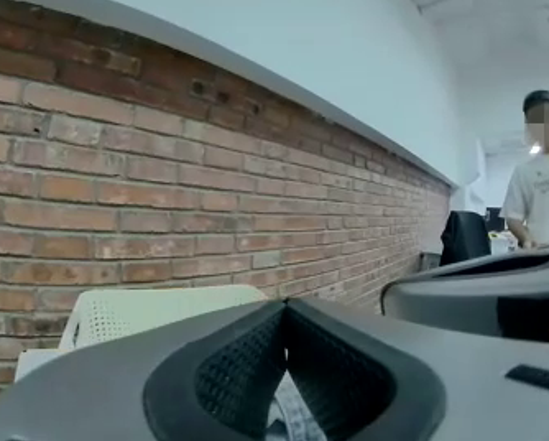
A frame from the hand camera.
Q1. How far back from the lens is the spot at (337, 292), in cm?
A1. about 109.0 cm

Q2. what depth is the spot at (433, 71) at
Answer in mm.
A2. about 1613 mm

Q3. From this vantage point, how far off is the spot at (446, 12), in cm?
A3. about 143.1 cm

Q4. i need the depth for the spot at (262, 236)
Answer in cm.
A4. about 76.7 cm

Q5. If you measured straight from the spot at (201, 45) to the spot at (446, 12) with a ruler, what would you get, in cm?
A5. about 241.3 cm

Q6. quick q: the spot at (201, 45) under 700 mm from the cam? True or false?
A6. true

